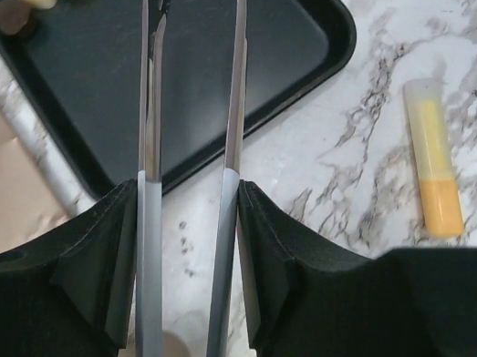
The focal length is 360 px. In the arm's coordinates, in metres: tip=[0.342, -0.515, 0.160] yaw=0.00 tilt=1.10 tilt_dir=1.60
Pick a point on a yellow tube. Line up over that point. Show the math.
Yellow tube: at (438, 188)
Spot straight below the gripper: (206, 207)
Offset right in the image ≈ 0.167 m
Offset up in the image ≈ 0.012 m
Image right, in the arm's axes = (cos(yaw), sin(yaw)) = (cos(0.00), sin(0.00)) = (1.000, 0.000)
Image up, in the arm's axes = (-sin(yaw), cos(yaw)) = (0.000, 1.000)
Move = offset right × image right + offset up × image up = 0.167 × (1.000, 0.000) + 0.012 × (0.000, 1.000) = (0.167, 0.012) m
Goal = tip + move = (0.342, -0.515) + (0.167, 0.012) = (0.509, -0.503) m
Length of the move = √(0.167² + 0.012²) = 0.167 m
Lined up already (within 0.02 m)? 0.167 ≥ 0.02, so no
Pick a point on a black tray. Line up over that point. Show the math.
Black tray: at (76, 69)
Spot straight below the gripper: (206, 207)
Offset right in the image ≈ -0.110 m
Offset up in the image ≈ 0.114 m
Image right, in the arm's axes = (cos(yaw), sin(yaw)) = (cos(0.00), sin(0.00)) = (1.000, 0.000)
Image up, in the arm's axes = (-sin(yaw), cos(yaw)) = (0.000, 1.000)
Move = offset right × image right + offset up × image up = -0.110 × (1.000, 0.000) + 0.114 × (0.000, 1.000) = (-0.110, 0.114) m
Goal = tip + move = (0.342, -0.515) + (-0.110, 0.114) = (0.232, -0.401) m
Length of the move = √((-0.110)² + 0.114²) = 0.158 m
Lined up already (within 0.02 m)? 0.158 ≥ 0.02, so no
